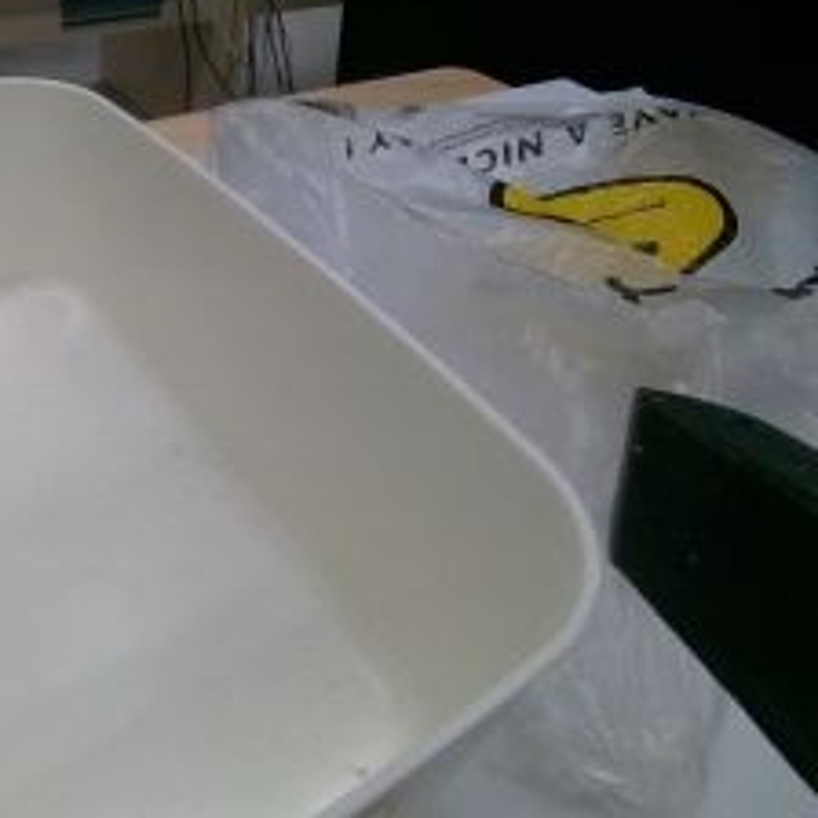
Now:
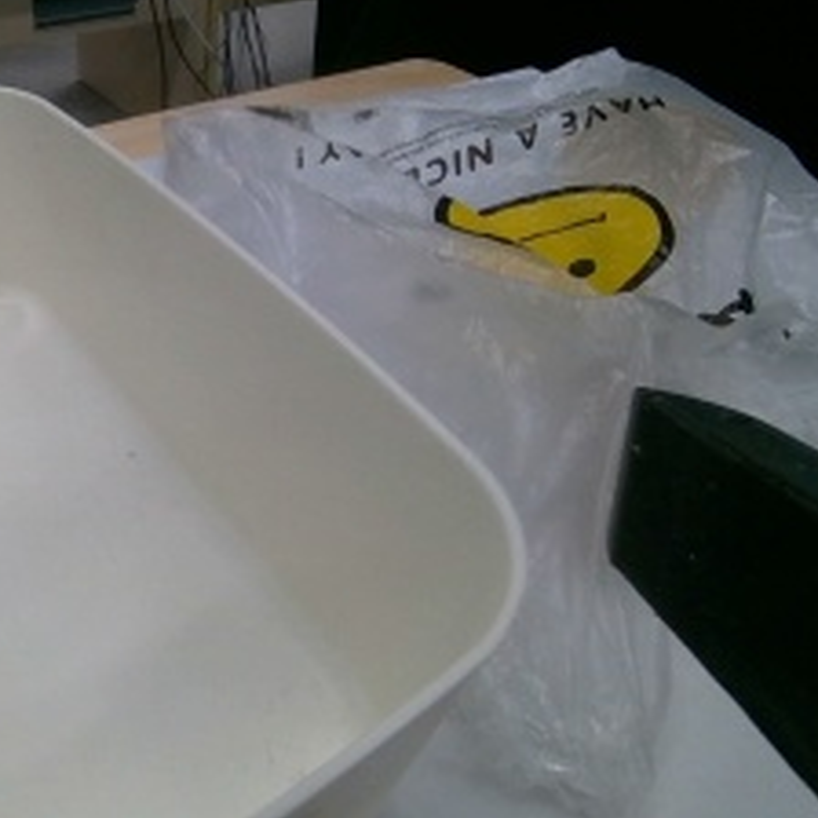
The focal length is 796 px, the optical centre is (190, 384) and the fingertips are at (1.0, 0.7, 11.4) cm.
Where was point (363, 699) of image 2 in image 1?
[414, 698]
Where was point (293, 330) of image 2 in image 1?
[352, 325]
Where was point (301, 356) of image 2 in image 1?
[358, 350]
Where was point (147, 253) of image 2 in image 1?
[200, 247]
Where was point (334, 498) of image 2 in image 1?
[389, 495]
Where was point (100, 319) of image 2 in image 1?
[145, 312]
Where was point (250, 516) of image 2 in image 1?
[296, 512]
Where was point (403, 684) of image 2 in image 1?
[462, 686]
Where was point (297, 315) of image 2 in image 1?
[352, 307]
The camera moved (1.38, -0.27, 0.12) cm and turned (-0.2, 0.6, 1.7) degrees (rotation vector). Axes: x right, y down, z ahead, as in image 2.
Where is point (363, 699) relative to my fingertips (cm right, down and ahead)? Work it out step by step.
Match in image 1: (414, 698)
Lens distortion: small
Corrected for the turn = (414, 698) rotated by (0.2, -0.6, -1.7) degrees = (414, 687)
Shift in x = 414 - 363 = 51 px
Pixels from centre = 414 - 190 = 224 px
Depth = (focal length · move right - pixels from centre · move ahead) / shift = (796 · 1.38 - 224 · 0.12) / 51 = (1098.48 - 26.88) / 51 = 1071.6 / 51 = 21.0 cm
Right of the camera = (x - centre x) · depth / focal length = (363 - 190) · 21.0 / 796 = 4.6 cm
Down from the camera = (y - centre y) · depth / focal length = (699 - 384) · 21.0 / 796 = 8.3 cm
From the fingertips = (right, down, depth) - fingertips = (4.6, 8.3, 21.0) - (1.0, 0.7, 11.4) = (3.6, 7.6, 9.6) cm
Between the fingers? no
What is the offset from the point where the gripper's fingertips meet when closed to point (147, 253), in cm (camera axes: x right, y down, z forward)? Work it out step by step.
Match in image 1: (200, 247)
Lens distortion: small
Corrected for the turn = (200, 247) rotated by (0.2, -0.6, -1.7) degrees = (188, 244)
Shift in x = 188 - 147 = 41 px
Pixels from centre = 188 - 190 = -2 px
Depth = (focal length · move right - pixels from centre · move ahead) / shift = (796 · 1.38 - (-2) · 0.12) / 41 = (1098.48 - (-0.24)) / 41 = 1098.72 / 41 = 26.8 cm
Right of the camera = (x - centre x) · depth / focal length = (147 - 190) · 26.8 / 796 = -1.4 cm
Down from the camera = (y - centre y) · depth / focal length = (253 - 384) · 26.8 / 796 = -4.4 cm
From the fingertips = (right, down, depth) - fingertips = (-1.4, -4.4, 26.8) - (1.0, 0.7, 11.4) = (-2.4, -5.1, 15.4) cm
Between the fingers? no
